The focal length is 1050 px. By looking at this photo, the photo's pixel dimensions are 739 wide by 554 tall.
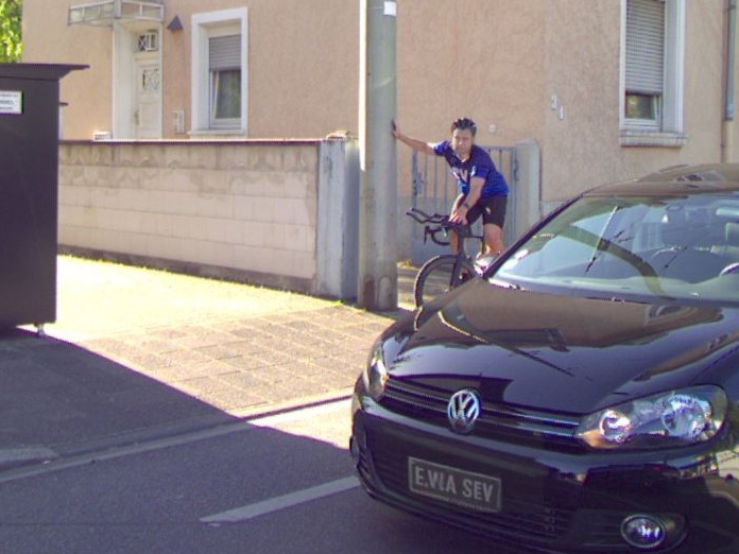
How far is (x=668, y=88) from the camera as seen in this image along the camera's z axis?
15025 mm

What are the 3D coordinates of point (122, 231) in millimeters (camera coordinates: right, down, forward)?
(-2945, -491, 12343)

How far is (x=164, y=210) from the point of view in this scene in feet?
38.6

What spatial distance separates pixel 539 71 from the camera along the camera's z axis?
12543mm

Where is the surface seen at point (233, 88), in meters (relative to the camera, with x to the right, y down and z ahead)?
(-2.17, -2.86, 16.58)

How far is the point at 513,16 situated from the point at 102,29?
333 inches

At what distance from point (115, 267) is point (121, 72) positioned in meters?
7.40

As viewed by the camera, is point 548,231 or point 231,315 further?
point 231,315

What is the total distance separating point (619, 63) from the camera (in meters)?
13.6

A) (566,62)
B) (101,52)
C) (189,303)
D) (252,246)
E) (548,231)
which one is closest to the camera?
(548,231)

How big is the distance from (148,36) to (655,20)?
8192 millimetres

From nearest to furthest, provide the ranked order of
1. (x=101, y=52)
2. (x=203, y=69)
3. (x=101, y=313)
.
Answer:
(x=101, y=313)
(x=203, y=69)
(x=101, y=52)

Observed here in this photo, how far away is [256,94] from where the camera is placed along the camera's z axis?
1560 centimetres

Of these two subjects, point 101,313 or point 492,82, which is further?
point 492,82

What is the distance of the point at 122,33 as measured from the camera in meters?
17.8

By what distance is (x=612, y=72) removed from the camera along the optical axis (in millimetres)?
13516

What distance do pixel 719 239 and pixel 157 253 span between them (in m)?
6.82

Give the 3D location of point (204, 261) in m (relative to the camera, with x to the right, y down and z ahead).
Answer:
(-1.80, -0.14, 11.37)

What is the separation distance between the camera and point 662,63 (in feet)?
48.5

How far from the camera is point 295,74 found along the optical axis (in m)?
15.0

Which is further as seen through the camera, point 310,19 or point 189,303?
point 310,19

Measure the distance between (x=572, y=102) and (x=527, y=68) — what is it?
72 cm

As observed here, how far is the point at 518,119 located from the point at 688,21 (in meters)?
3.65
